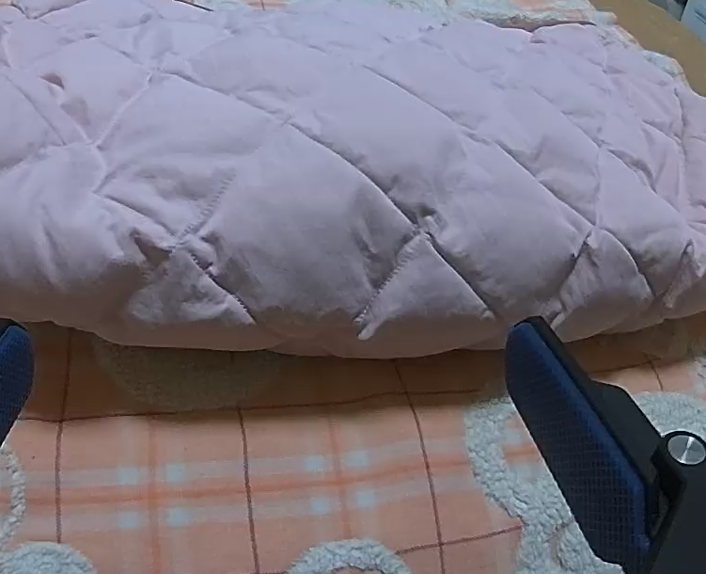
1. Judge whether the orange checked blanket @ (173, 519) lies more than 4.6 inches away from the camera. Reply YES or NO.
YES
